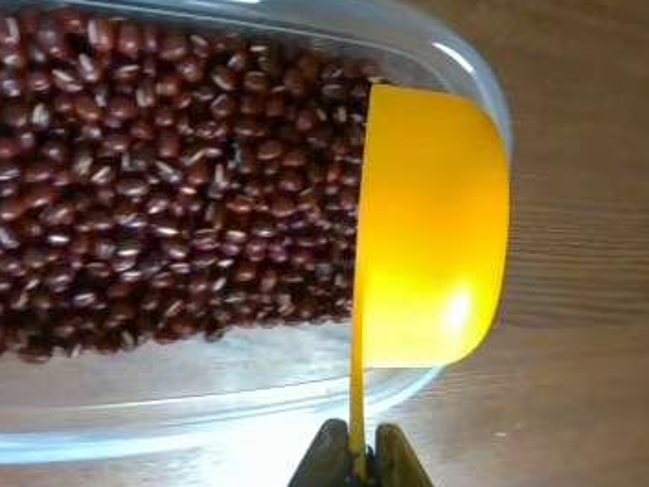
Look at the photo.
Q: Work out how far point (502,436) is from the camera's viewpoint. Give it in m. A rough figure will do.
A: 0.32m
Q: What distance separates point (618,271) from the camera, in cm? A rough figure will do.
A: 31cm
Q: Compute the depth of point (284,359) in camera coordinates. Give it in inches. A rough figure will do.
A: 10in
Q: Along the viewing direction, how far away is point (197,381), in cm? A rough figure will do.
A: 24cm
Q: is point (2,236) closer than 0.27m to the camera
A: yes
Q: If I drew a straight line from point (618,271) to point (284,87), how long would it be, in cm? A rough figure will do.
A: 22cm
